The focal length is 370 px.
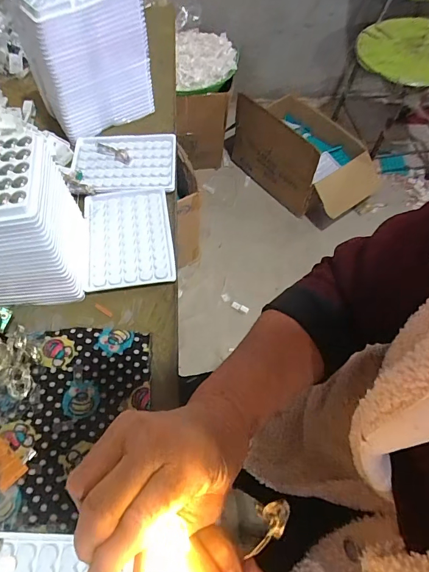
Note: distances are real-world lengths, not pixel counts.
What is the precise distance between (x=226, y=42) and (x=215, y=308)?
893 millimetres

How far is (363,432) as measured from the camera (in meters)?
0.26

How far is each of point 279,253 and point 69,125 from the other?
0.90 m

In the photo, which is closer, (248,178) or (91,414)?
(91,414)

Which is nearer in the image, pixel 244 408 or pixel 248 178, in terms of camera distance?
pixel 244 408

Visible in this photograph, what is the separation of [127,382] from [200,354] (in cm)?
77.3

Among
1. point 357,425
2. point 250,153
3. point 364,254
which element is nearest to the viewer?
point 357,425

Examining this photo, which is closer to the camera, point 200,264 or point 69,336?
point 69,336

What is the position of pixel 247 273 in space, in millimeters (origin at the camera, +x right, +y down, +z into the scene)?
(107, -41, 1218)

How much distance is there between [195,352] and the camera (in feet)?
3.55

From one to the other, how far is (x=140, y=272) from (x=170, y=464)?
0.720 ft

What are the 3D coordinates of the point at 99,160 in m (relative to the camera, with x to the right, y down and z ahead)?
(-0.146, -0.159, 0.458)

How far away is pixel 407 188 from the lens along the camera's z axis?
1.41 meters

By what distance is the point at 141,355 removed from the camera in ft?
1.11

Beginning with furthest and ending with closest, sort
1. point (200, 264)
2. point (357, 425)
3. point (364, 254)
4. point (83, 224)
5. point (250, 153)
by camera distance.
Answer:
1. point (250, 153)
2. point (200, 264)
3. point (83, 224)
4. point (364, 254)
5. point (357, 425)

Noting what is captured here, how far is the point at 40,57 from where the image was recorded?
0.40 metres

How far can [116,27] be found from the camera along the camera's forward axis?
41.0cm

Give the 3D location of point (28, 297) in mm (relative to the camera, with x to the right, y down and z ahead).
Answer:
(-181, 11, 351)

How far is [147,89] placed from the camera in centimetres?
49.4

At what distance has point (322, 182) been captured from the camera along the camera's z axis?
4.058ft

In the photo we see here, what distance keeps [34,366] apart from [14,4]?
385 mm

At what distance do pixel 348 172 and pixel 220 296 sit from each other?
0.60 m

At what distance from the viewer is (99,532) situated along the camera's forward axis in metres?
0.19
